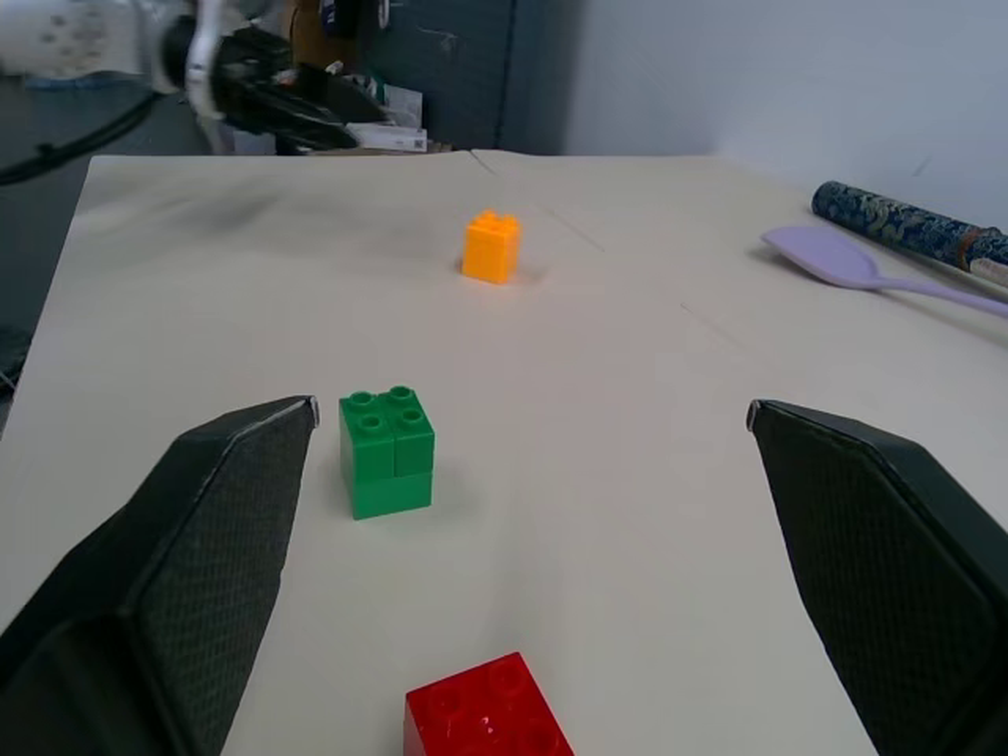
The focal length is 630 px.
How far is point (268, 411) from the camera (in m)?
0.09
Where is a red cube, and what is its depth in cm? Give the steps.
Pixel: (485, 711)
Endpoints: (405, 704), (547, 704)
Apparent size = 547 - 405 = 142 px
Physical size: about 3.3 cm
Depth = focal length * physical size / apparent size = 630 * 3.3 / 142 = 14.6 cm
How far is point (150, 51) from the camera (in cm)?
36.2
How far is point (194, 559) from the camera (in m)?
0.06
